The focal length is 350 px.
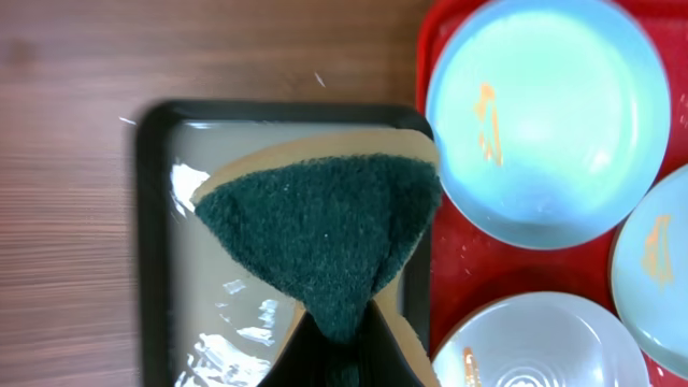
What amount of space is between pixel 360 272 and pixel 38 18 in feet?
0.990

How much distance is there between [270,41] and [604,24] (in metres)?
0.246

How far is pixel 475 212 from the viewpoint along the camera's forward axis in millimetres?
262

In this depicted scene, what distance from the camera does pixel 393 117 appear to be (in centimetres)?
23.9

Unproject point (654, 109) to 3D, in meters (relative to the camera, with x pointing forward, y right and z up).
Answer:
(0.260, 0.233, 0.064)

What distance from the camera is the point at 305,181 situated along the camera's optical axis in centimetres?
7.0

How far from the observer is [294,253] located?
0.074 metres

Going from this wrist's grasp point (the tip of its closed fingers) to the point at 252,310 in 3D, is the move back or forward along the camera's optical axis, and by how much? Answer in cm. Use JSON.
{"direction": "forward", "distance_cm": 16.4}

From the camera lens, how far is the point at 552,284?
279mm

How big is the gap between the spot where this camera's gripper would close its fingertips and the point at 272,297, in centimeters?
17.9

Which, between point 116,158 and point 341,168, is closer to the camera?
point 341,168

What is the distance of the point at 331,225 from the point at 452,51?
22.1cm

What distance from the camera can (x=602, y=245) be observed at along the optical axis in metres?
0.281

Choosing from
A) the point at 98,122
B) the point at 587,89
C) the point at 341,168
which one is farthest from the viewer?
the point at 587,89

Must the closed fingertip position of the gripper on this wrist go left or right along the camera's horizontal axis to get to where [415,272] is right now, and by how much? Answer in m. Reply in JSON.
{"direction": "right", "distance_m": 0.052}

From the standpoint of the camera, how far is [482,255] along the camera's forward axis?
10.72 inches

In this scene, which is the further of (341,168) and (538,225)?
(538,225)

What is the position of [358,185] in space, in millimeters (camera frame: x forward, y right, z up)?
(71, 3, 2)

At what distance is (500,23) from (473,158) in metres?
0.101

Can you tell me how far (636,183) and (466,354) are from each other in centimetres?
18.7

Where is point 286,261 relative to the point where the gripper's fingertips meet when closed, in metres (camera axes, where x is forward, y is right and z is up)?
(-0.020, -0.011, 0.019)

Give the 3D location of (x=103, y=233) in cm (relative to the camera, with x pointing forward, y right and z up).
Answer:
(24.9, -17.3, -2.8)

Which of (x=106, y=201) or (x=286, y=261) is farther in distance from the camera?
(x=106, y=201)

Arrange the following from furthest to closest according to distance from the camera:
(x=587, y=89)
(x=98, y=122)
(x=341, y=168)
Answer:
(x=587, y=89) > (x=98, y=122) > (x=341, y=168)

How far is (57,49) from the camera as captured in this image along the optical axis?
0.240 meters

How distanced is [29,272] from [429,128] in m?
0.301

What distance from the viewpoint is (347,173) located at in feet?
0.230
